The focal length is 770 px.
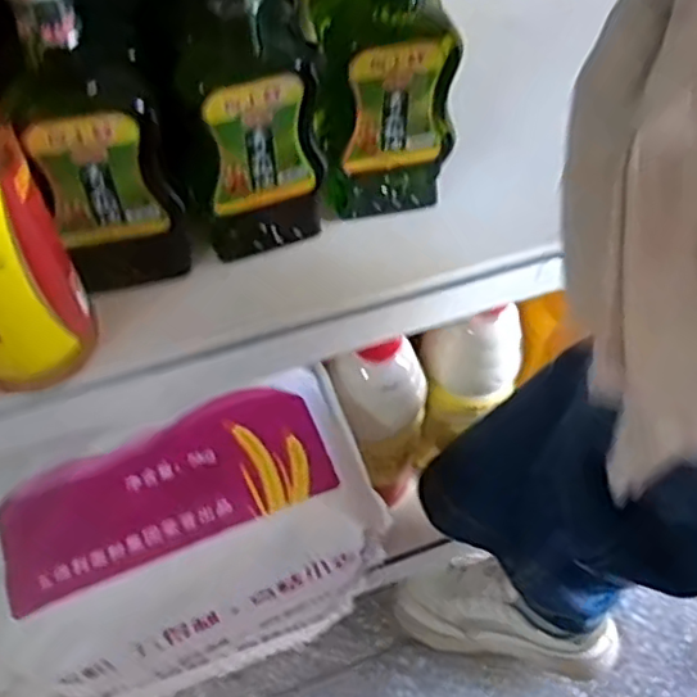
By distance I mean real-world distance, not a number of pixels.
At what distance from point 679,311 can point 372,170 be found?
0.211 m

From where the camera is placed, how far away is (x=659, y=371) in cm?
40.2

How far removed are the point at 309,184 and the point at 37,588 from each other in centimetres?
31.5

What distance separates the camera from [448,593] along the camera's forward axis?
2.695ft

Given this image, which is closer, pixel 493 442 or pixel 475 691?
pixel 493 442

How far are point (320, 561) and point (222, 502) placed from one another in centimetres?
8.2

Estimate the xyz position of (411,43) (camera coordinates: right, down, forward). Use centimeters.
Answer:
(3.5, -17.2, 42.5)

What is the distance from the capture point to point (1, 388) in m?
0.448

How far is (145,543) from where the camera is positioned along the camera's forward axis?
1.712 feet

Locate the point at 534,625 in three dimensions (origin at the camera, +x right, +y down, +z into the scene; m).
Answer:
(0.185, 0.275, 0.764)

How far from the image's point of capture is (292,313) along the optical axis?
0.507 metres

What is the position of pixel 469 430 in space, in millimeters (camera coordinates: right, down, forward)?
(114, 78, 724)

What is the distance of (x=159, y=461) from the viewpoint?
0.541 meters

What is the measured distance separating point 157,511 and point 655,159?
0.380 m

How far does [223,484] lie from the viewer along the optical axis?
1.753 feet

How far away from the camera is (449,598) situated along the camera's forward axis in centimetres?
81.6

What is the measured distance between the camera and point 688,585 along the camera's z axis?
0.541m

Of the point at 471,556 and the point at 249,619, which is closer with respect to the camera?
the point at 249,619

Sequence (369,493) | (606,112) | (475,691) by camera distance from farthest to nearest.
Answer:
(475,691) → (369,493) → (606,112)

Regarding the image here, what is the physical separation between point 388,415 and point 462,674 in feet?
1.177

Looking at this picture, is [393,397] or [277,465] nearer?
[277,465]

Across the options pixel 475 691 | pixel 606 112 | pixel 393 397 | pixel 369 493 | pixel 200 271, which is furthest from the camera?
pixel 475 691

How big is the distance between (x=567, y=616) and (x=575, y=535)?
0.620 feet
